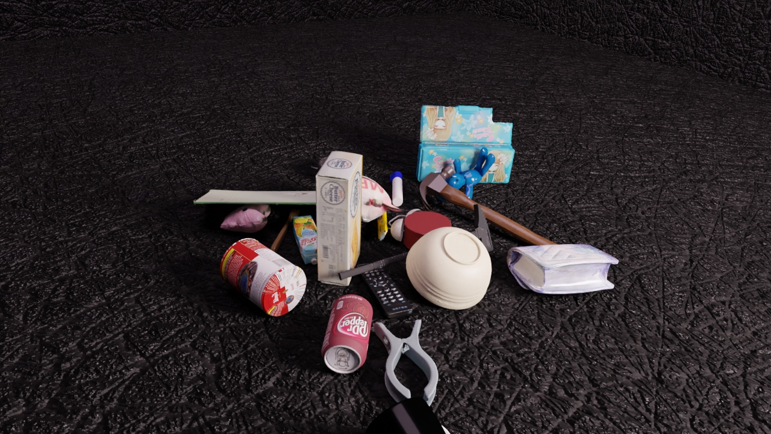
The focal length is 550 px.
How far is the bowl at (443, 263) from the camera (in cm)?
93.4
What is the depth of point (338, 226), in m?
0.921
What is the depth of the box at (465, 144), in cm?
131.0
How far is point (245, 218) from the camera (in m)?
1.058
